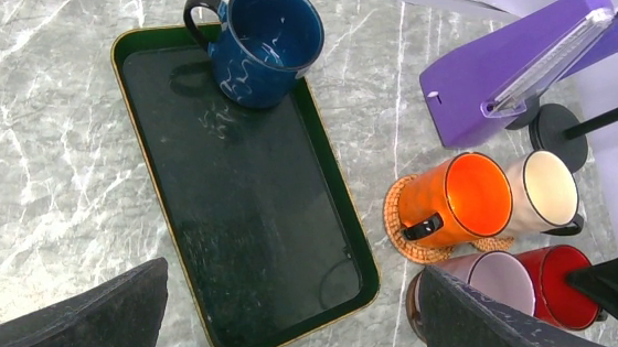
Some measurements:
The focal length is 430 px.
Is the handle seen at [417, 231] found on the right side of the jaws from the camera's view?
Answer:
Yes
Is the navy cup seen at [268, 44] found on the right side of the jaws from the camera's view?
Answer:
No
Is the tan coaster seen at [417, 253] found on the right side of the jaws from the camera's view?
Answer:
Yes
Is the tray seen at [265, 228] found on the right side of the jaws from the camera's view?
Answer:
No
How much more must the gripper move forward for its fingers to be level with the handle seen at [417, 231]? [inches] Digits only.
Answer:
6.7
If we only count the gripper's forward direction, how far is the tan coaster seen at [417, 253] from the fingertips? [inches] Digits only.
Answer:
7.9
